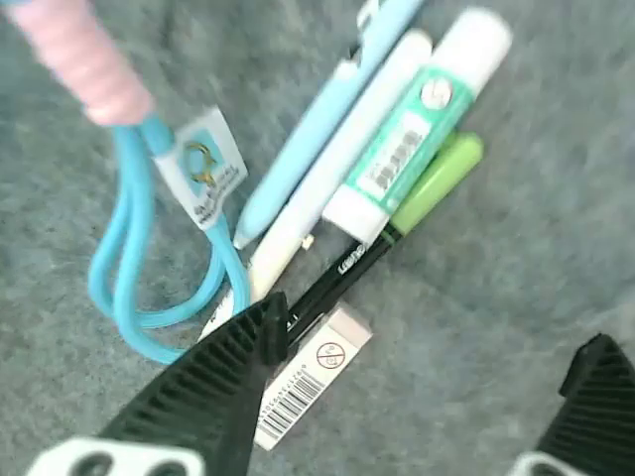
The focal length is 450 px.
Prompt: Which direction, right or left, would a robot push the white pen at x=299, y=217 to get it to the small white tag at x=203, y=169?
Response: Left

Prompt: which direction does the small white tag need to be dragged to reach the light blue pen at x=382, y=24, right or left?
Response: Right

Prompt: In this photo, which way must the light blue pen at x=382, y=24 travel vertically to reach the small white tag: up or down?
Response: Down

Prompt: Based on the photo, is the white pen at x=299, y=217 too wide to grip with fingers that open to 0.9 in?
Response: No

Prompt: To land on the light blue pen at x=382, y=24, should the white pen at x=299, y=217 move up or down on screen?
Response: Up

